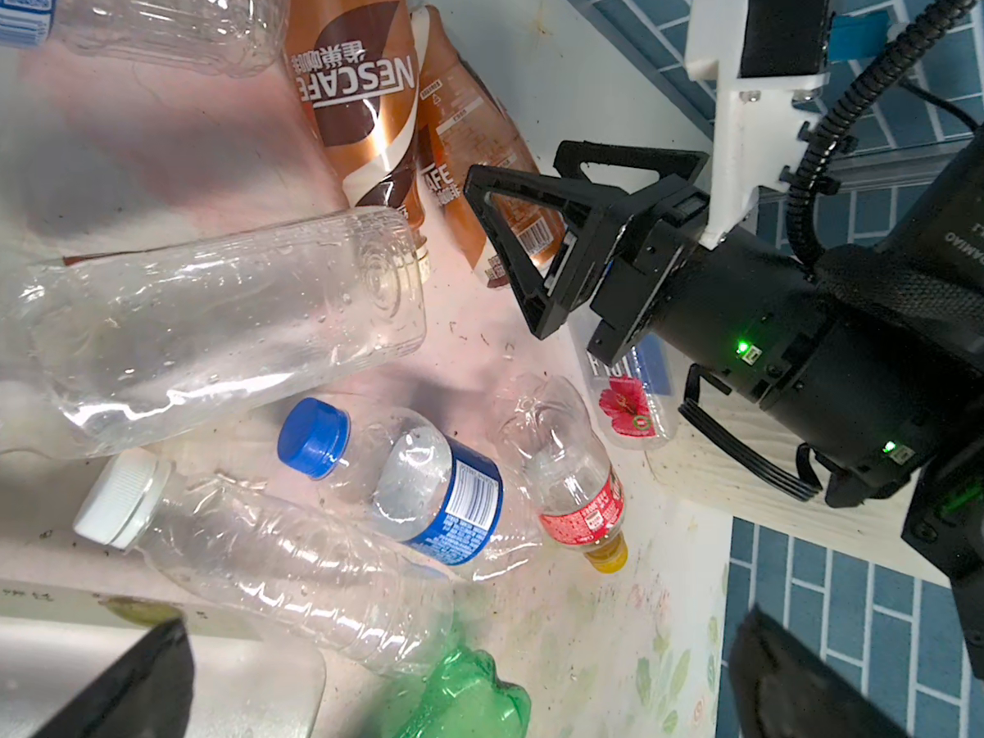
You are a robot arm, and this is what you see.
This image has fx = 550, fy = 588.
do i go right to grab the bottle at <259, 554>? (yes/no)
no
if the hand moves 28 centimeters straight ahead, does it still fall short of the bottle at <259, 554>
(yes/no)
no
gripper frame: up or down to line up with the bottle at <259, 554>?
down
